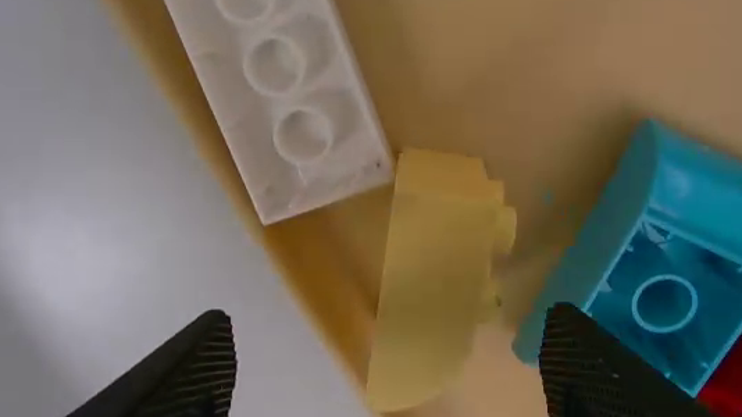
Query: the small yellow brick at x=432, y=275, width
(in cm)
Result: 2.3 cm
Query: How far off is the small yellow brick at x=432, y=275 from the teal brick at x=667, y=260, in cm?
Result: 4.9 cm
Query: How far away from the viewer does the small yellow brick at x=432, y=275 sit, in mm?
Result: 107 mm
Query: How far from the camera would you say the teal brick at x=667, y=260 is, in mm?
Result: 112 mm
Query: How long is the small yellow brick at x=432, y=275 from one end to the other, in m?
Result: 0.054 m
